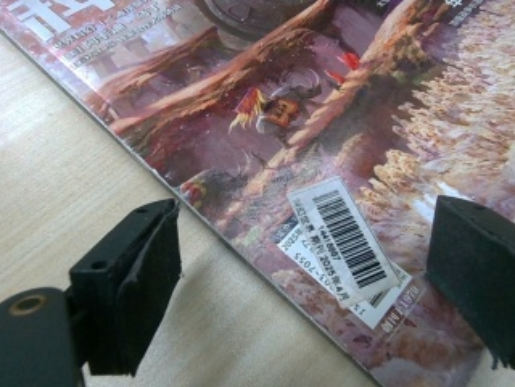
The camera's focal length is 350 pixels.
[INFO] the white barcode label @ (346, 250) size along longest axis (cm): 3.9
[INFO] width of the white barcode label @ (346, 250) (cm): 2.0
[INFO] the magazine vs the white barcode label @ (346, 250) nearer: white barcode label
